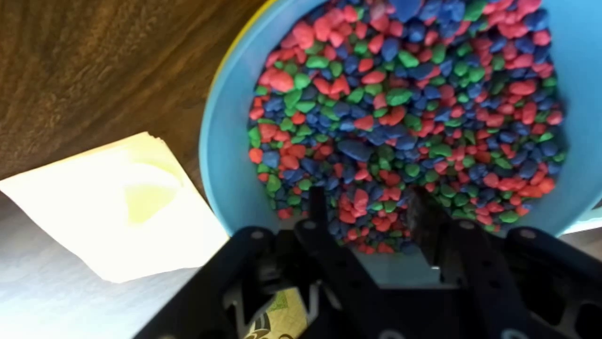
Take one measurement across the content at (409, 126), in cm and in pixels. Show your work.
Physical size ≈ 14.4 cm
Edges: (249, 126), (560, 126)
Size in the image = 560 − 249 = 311 px
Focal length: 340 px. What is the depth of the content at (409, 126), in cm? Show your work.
Depth = focal length × physical size / size in the image = 340 × 14.4 / 311 = 15.7 cm
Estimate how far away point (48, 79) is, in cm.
19.0
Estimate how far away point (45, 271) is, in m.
0.297
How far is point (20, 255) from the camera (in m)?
0.282
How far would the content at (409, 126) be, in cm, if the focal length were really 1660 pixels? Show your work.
Depth = focal length × physical size / size in the image = 1660 × 14.4 / 311 = 76.9 cm
